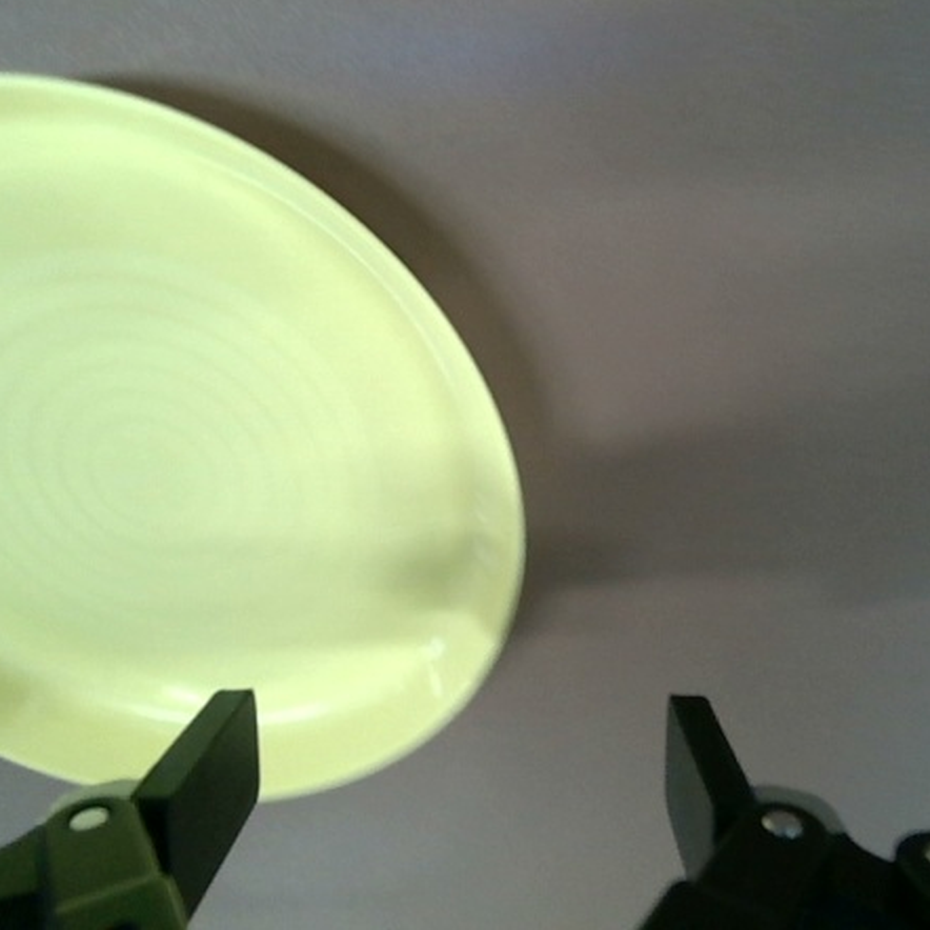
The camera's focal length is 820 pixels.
1. If I want the jaws centered on the yellow plate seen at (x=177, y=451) vertically in the wrist view, how far up or down do I go?
Options: 5.2 centimeters down | 5.2 centimeters up
5.2 centimeters up
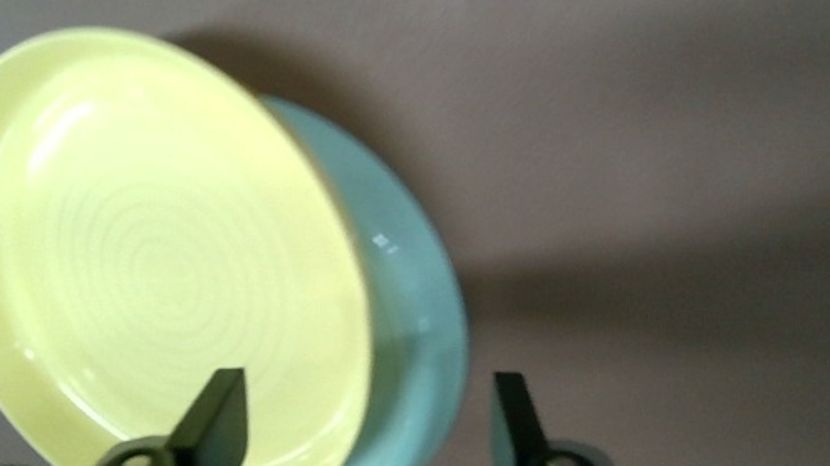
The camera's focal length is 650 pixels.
2. If I want the jaws centered on the yellow plate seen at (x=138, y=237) vertically in the wrist view, how far up or down do I go?
Options: 2.4 centimeters up | 2.4 centimeters down
2.4 centimeters up
